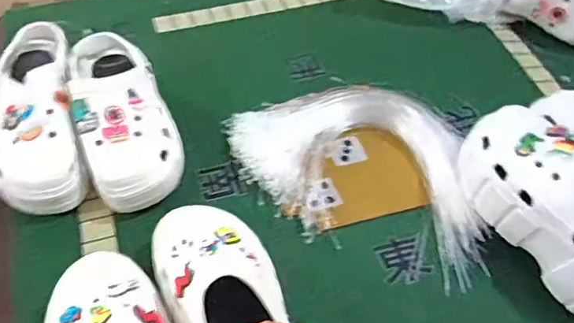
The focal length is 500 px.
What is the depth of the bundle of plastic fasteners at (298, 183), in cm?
61.1
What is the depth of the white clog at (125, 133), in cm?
62.5
